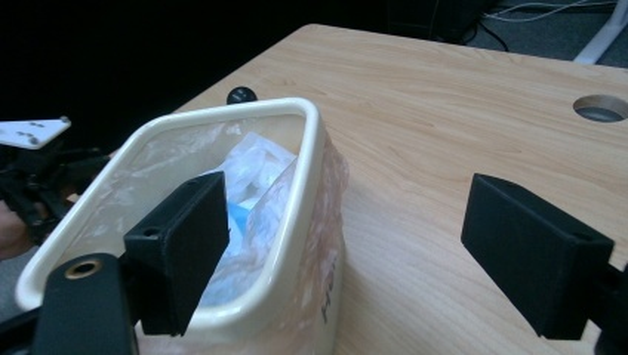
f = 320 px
What depth does the camera see the spot at pixel (179, 119) at? (Unit: metres)
approx. 0.26 metres
What depth does the camera see the spot at pixel (445, 116) at? (Unit: metres)
approx. 0.40 metres
What depth does the camera see the spot at pixel (593, 249) at? (Unit: metres)
approx. 0.06 metres
What depth does the camera see the spot at pixel (102, 156) at? (Unit: metres)
approx. 0.41 metres
What depth does the camera see the spot at pixel (434, 18) at? (Unit: metres)
approx. 1.56 metres
What depth does the camera see the spot at pixel (539, 320) at? (Unit: metres)
approx. 0.07 metres
How much is the distance from the spot at pixel (539, 320) to the spot at pixel (434, 190)? (Unit: metres)
approx. 0.27 metres
